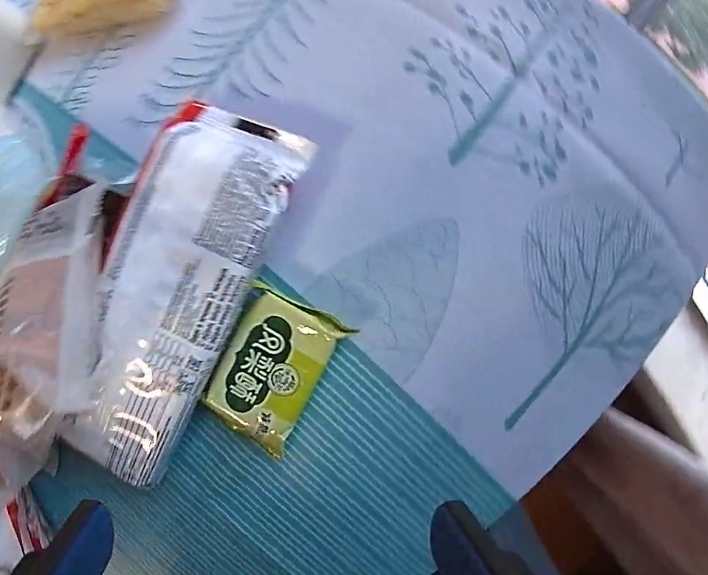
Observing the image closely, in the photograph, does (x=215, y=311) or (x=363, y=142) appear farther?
(x=363, y=142)

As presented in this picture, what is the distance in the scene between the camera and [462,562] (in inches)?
3.52

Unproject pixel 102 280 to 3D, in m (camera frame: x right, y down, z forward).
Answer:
(-0.091, -0.006, 0.149)

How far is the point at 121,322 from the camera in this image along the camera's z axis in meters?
0.152

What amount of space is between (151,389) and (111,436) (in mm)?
31

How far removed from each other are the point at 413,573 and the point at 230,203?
0.185 meters

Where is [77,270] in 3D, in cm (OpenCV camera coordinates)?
(-9.0, -0.9, 12.9)

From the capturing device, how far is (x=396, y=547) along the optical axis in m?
0.187

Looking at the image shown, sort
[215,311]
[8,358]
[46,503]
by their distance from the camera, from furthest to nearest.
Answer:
[46,503]
[215,311]
[8,358]

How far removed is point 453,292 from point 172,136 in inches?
4.87

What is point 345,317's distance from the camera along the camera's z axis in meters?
0.187

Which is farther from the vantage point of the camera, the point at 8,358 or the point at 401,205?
the point at 401,205

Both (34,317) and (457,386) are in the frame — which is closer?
(34,317)

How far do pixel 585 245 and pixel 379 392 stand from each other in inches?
4.36

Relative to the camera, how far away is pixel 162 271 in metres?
0.151

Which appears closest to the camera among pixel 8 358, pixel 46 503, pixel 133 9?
pixel 8 358

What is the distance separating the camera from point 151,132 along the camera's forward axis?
0.194 meters

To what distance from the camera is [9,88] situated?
19.8 centimetres

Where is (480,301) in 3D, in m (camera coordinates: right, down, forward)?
(0.052, 0.004, 0.182)

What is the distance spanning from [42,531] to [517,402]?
0.269 m

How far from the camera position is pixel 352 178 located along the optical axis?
0.186 metres

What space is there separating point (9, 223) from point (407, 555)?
23.4 cm

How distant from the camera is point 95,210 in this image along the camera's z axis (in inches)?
5.61
